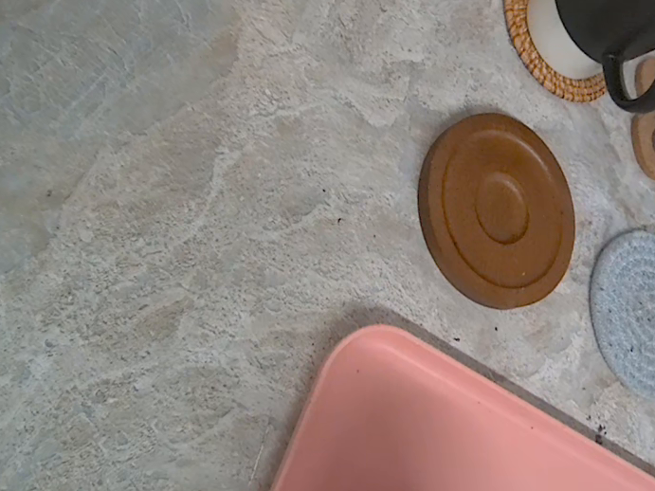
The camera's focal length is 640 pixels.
Estimate the real-world distance between point (632, 355) and point (82, 217). Answer in a sentence. The distance of point (632, 355) from point (82, 217) is about 32.3 cm.
Tell me the depth offset from point (255, 89) to point (653, 259). Answer in a sentence. Seen from the camera, point (653, 259) lies further off than point (255, 89) by about 8.3 cm.
the depth at point (32, 185)? Answer in a sentence. From the lens, point (32, 185) is about 28.5 cm away.
How long would a straight line from point (204, 291) to point (255, 89) be? Answer in a sentence. In the real scene, point (204, 291) and point (255, 89) are separated by 9.8 cm, point to point.
Which is the far one, point (632, 355) or point (82, 217)? Answer in a sentence. Between point (632, 355) and point (82, 217), the object deeper in the scene is point (632, 355).
distance camera point (204, 291)
Answer in a sentence. Seen from the camera, point (204, 291) lies at a depth of 30.4 cm.
